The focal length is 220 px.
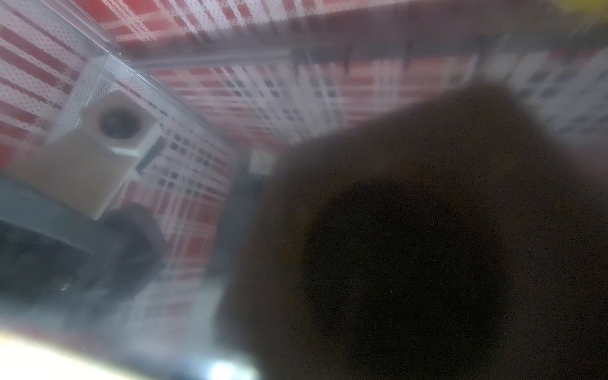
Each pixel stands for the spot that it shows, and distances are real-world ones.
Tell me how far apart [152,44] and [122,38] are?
7.3 cm

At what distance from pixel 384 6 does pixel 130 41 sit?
1.673ft

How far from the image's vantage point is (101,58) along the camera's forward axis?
45.7 centimetres

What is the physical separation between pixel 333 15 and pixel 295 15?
5.9cm

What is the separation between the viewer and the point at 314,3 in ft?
0.991

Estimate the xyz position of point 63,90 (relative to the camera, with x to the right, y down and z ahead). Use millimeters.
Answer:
(-459, -176, 417)

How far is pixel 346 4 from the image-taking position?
286 mm

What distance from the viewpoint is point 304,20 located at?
0.319m

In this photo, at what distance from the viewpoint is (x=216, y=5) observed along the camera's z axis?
1.165 ft

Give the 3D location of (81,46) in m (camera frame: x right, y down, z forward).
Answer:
(-0.444, -0.267, 0.433)

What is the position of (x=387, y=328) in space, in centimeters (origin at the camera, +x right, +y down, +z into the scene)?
(2.8, 4.4, 7.6)

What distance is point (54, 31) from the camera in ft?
1.321

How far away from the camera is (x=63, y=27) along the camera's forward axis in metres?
0.412

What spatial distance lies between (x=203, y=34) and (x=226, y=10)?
0.239 ft

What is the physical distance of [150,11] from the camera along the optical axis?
1.320 ft

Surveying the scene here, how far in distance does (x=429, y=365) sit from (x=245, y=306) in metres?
0.074

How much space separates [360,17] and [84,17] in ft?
1.796

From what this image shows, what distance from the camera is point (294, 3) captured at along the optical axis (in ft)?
1.028
